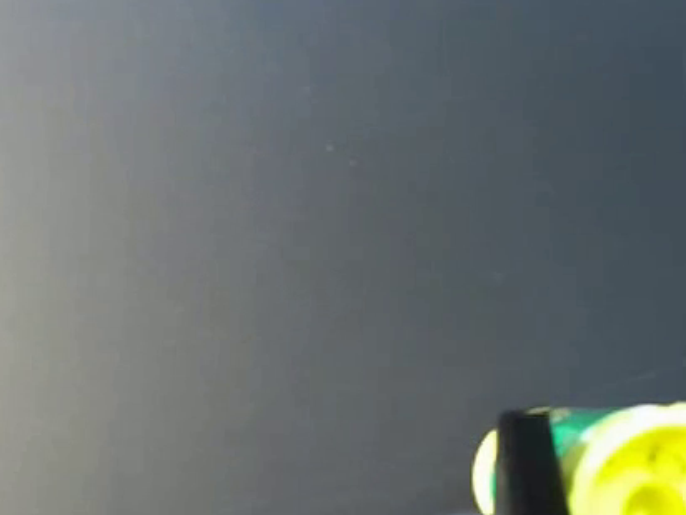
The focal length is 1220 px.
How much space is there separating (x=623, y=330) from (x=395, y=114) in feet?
0.244

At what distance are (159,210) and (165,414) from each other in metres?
0.048

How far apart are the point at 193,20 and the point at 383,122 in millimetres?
49

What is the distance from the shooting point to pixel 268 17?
29.0 centimetres

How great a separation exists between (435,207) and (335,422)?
0.056 m

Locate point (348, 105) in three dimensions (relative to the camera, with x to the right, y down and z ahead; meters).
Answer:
(0.002, -0.035, 0.289)

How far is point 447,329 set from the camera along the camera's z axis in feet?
0.947

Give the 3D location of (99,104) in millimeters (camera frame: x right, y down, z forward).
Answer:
(-56, -35, 292)

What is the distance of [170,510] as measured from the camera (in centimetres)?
29.2

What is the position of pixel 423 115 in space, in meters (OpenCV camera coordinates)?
(0.019, -0.033, 0.289)

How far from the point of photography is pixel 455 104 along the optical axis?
28.8 centimetres

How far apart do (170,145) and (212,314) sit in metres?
0.040

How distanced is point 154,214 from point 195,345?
3.2 centimetres

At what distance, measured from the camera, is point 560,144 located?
0.943 ft

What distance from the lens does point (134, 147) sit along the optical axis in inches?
11.47

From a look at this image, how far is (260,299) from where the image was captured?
291 millimetres

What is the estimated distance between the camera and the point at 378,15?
0.948 ft

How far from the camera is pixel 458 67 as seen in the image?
0.288m
